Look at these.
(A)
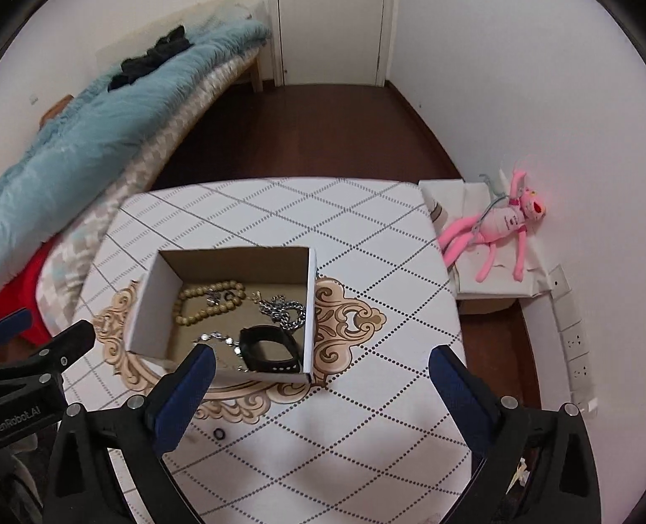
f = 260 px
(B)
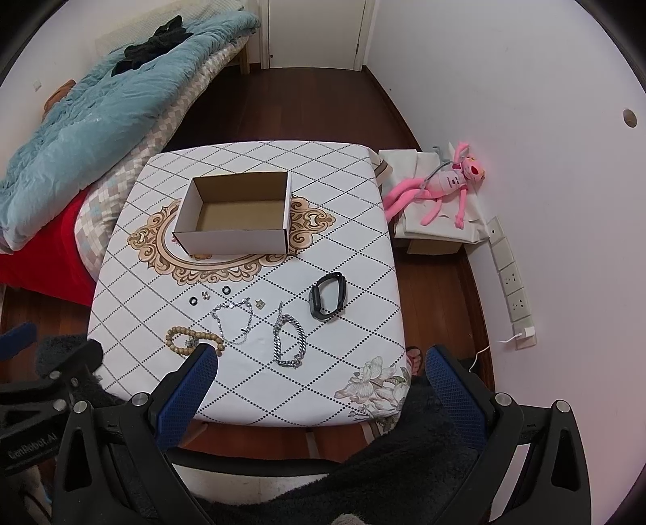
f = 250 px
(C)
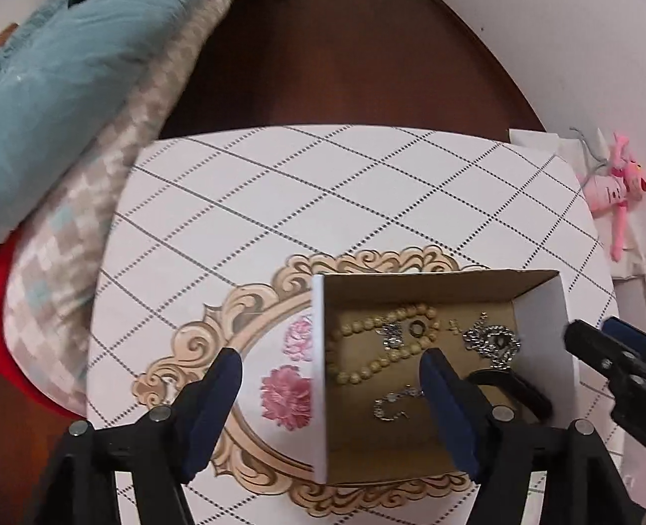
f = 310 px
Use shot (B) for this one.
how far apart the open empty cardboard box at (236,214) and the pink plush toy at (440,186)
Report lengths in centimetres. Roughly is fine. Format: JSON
{"value_cm": 72}

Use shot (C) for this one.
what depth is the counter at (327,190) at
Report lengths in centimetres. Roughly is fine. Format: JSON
{"value_cm": 28}

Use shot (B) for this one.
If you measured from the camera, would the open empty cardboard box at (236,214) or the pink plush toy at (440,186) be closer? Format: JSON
{"value": "open empty cardboard box"}

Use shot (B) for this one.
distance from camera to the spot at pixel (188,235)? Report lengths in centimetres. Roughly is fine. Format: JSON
{"value_cm": 34}

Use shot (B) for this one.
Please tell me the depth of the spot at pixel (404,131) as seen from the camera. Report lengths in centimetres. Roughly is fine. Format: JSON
{"value_cm": 127}

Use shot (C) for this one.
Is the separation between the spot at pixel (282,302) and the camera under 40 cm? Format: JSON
{"value": true}

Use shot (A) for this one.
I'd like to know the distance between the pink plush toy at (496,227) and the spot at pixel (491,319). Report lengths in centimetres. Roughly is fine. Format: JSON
{"value_cm": 32}

